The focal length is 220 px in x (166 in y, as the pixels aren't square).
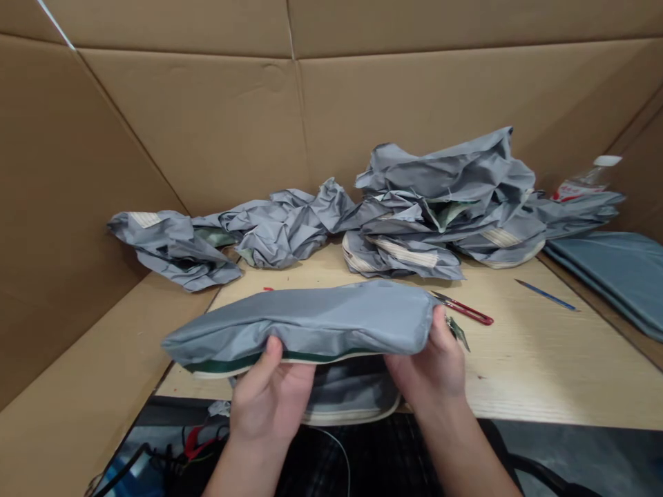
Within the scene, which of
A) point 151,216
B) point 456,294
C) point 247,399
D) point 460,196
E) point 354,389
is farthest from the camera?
point 456,294

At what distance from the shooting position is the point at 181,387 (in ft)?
0.949

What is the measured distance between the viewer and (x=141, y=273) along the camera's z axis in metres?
0.459

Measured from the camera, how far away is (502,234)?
407 mm

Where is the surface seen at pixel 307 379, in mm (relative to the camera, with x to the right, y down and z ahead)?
(-22, 159, 200)

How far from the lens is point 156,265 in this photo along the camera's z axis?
0.397m

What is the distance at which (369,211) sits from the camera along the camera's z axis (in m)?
0.388

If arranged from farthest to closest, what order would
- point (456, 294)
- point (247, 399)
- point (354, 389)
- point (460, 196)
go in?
point (456, 294) → point (460, 196) → point (354, 389) → point (247, 399)

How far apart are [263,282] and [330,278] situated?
0.452ft

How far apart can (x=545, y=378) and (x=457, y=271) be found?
21.0 centimetres

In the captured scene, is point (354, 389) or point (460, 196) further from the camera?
point (460, 196)

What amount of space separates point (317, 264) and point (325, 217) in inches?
5.58

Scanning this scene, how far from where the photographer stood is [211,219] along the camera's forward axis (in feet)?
1.607

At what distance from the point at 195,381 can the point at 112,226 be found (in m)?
0.364

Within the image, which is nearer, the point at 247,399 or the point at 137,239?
the point at 247,399

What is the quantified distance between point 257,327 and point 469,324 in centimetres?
34.2

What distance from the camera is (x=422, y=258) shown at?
15.25 inches

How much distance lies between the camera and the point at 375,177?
1.446 ft

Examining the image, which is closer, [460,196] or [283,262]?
[460,196]

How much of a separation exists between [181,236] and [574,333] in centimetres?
67.2

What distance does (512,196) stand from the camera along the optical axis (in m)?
0.356

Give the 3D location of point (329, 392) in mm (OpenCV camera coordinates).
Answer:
(-3, 214, 245)

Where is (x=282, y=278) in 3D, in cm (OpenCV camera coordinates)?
(-10.2, 8.2, 45.6)
